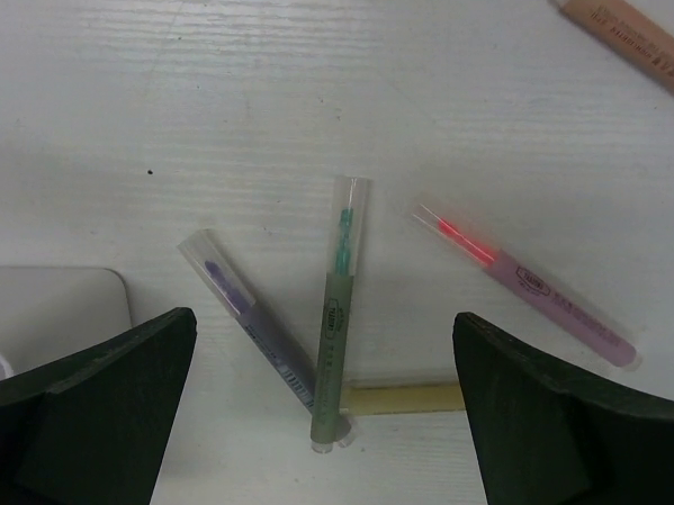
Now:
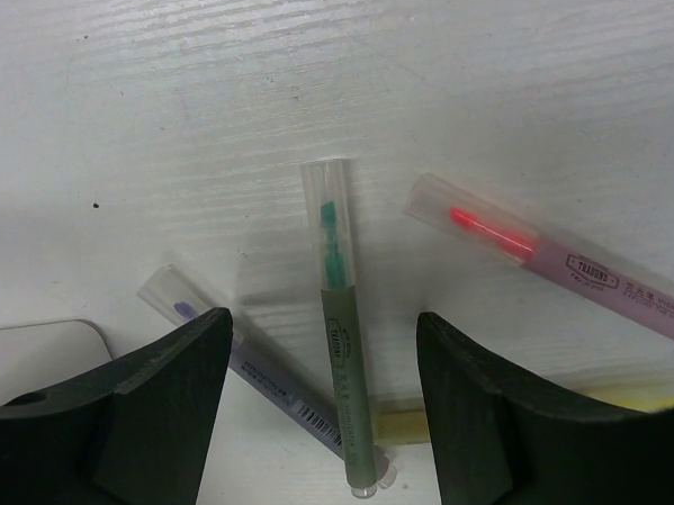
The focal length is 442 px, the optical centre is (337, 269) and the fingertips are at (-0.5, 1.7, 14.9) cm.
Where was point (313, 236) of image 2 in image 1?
[330, 230]
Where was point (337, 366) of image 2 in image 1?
[327, 337]
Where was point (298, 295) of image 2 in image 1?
[307, 272]
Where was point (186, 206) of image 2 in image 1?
[229, 185]
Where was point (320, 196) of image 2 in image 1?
[344, 201]
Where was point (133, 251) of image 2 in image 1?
[175, 214]
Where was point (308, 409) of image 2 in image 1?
[291, 374]
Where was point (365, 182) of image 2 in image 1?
[377, 190]
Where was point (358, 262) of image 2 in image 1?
[360, 256]
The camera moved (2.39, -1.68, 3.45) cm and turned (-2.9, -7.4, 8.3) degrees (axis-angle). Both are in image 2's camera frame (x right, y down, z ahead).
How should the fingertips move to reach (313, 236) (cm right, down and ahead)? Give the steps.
In image 1: (330, 230)
Lens distortion: small
Without the rotation = (330, 230) rotated by (2.9, 7.4, -8.3) degrees = (380, 204)
Parallax in x = 380 − 313 = 67 px
Pixels from centre = 380 − 337 = 43 px
Depth = (focal length × move right − pixels from centre × move ahead) ÷ parallax = (442 × 2.39 − 43 × 3.45) ÷ 67 = (1056.38 − 148.35) ÷ 67 = 908.03 ÷ 67 = 13.6 cm
Right of the camera = (x − centre x) × depth ÷ focal length = (313 − 337) × 13.6 ÷ 442 = -0.7 cm
Down from the camera = (y − centre y) × depth ÷ focal length = (236 − 269) × 13.6 ÷ 442 = -1.0 cm
From the fingertips = (right, down, depth) − fingertips = (-0.7, -1.0, 13.6) − (-0.5, 1.7, 14.9) = (-0.2, -2.7, -1.3) cm
Between the fingers? no
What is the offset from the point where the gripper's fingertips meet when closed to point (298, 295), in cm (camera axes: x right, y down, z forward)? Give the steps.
In image 1: (307, 272)
Lens distortion: small
Without the rotation = (307, 272) rotated by (2.9, 7.4, -8.3) degrees = (363, 250)
Parallax in x = 363 − 298 = 65 px
Pixels from centre = 363 − 337 = 26 px
Depth = (focal length × move right − pixels from centre × move ahead) ÷ parallax = (442 × 2.39 − 26 × 3.45) ÷ 65 = (1056.38 − 89.7) ÷ 65 = 966.68 ÷ 65 = 14.9 cm
Right of the camera = (x − centre x) × depth ÷ focal length = (298 − 337) × 14.9 ÷ 442 = -1.3 cm
Down from the camera = (y − centre y) × depth ÷ focal length = (295 − 269) × 14.9 ÷ 442 = 0.9 cm
From the fingertips = (right, down, depth) − fingertips = (-1.3, 0.9, 14.9) − (-0.5, 1.7, 14.9) = (-0.8, -0.8, 0.0) cm
Between the fingers? maybe
